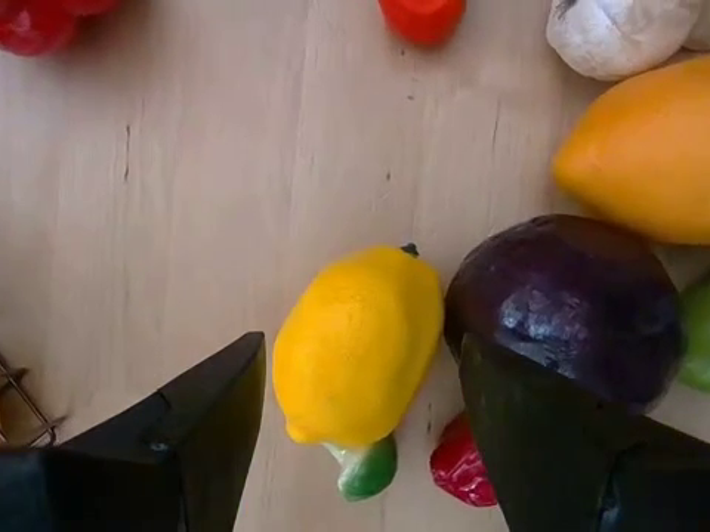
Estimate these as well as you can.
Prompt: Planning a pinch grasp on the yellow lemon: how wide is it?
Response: 4.4 centimeters

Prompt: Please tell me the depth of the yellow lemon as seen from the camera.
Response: 13.6 centimeters

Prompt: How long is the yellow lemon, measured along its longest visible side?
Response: 6.7 centimeters

